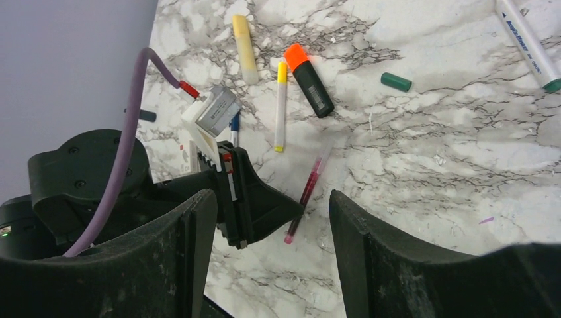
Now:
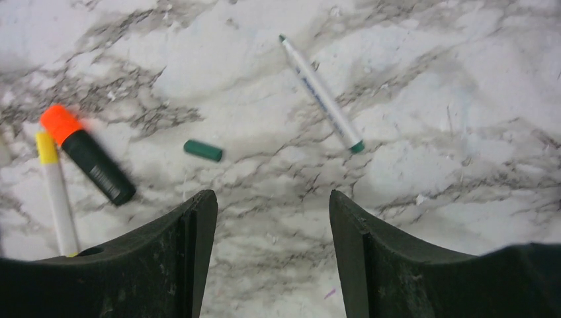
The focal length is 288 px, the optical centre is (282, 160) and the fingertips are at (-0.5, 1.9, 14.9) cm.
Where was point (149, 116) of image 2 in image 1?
[357, 55]
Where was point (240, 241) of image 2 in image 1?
[409, 158]
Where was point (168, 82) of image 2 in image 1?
[378, 29]
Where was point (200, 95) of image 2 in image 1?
[403, 39]
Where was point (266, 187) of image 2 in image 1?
[445, 116]
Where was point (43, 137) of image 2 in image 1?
[282, 65]
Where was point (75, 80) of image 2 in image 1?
[311, 29]
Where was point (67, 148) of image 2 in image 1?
[296, 73]
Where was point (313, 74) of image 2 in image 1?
[521, 18]
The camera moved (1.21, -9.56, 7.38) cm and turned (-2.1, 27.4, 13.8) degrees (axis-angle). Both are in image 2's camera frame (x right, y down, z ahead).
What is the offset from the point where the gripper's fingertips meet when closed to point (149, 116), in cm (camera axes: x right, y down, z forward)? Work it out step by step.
In image 1: (357, 55)
Lens distortion: small
With the camera's turn undone = (357, 55) rotated by (2.1, -27.4, -13.8) degrees = (188, 43)
Disparity in y = 43 - 116 = -73 px
Pixels from centre = 43 - 160 = -117 px
Depth = (focal length × move down - pixels from centre × move ahead) / disparity = (288 × (-9.56) - (-117) × 7.38) / (-73) = (-2753.28 - (-863.46)) / (-73) = -1889.82 / (-73) = 25.9 cm
Right of the camera = (x - centre x) × depth / focal length = (149 - 282) × 25.9 / 288 = -12.0 cm
Down from the camera = (y - centre y) × depth / focal length = (116 - 160) × 25.9 / 288 = -4.0 cm
From the fingertips = (right, down, depth) - fingertips = (-12.0, -4.0, 25.9) - (-0.5, 1.9, 14.9) = (-11.5, -5.9, 11.0) cm
Between the fingers? no
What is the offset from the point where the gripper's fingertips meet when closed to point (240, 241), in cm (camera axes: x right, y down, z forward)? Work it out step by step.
In image 1: (409, 158)
Lens distortion: small
With the camera's turn undone = (409, 158) rotated by (2.1, -27.4, -13.8) degrees = (260, 136)
Disparity in y = 136 - 241 = -105 px
Pixels from centre = 136 - 160 = -24 px
Depth = (focal length × move down - pixels from centre × move ahead) / disparity = (288 × (-9.56) - (-24) × 7.38) / (-105) = (-2753.28 - (-177.12)) / (-105) = -2576.16 / (-105) = 24.5 cm
Right of the camera = (x - centre x) × depth / focal length = (240 - 282) × 24.5 / 288 = -3.6 cm
Down from the camera = (y - centre y) × depth / focal length = (241 - 160) × 24.5 / 288 = 6.9 cm
From the fingertips = (right, down, depth) - fingertips = (-3.6, 6.9, 24.5) - (-0.5, 1.9, 14.9) = (-3.1, 5.0, 9.6) cm
Between the fingers? no
